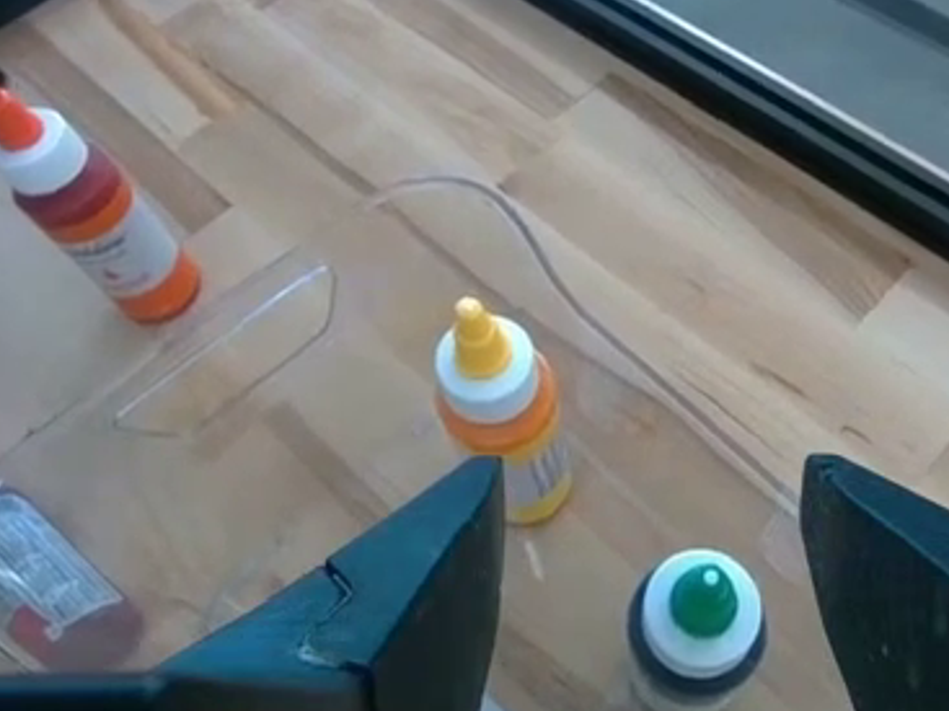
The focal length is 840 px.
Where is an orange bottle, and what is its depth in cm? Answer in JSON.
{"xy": [81, 197], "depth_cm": 29.0}
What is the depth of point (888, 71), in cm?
158.3
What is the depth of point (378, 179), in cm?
38.8
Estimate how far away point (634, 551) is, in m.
0.30
